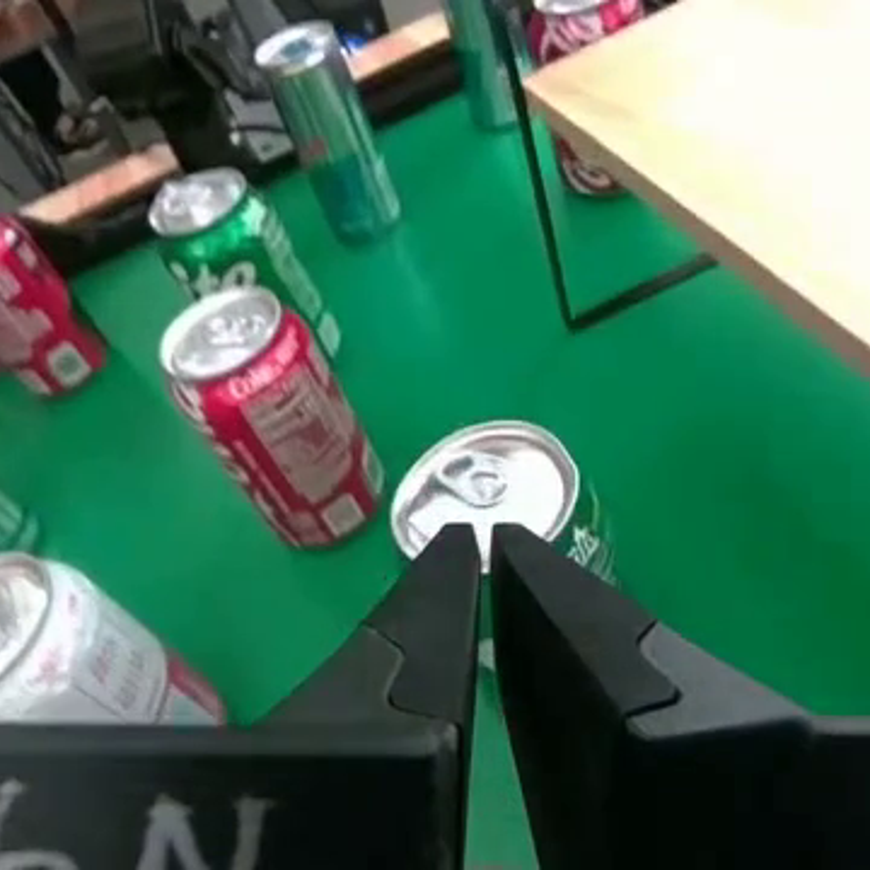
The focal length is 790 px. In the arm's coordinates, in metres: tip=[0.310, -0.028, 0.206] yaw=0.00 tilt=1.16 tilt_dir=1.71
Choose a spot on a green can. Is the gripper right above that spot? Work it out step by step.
Green can: at (213, 218)
Where the gripper would land: below the picture
Error right in the picture ≈ -0.144 m
Error up in the picture ≈ 0.283 m
Picture right, in the arm's axes = (cos(yaw), sin(yaw)) = (cos(0.00), sin(0.00)) = (1.000, 0.000)
Picture up, in the arm's axes = (-sin(yaw), cos(yaw)) = (0.000, 1.000)
Move = error right · picture right + error up · picture up = -0.144 · (1.000, 0.000) + 0.283 · (0.000, 1.000) = (-0.144, 0.283) m
Goal = tip + move = (0.310, -0.028) + (-0.144, 0.283) = (0.166, 0.255) m
Distance to move = √((-0.144)² + 0.283²) = 0.318 m
Lined up (within 0.02 m)? 0.318 ≥ 0.02, so no
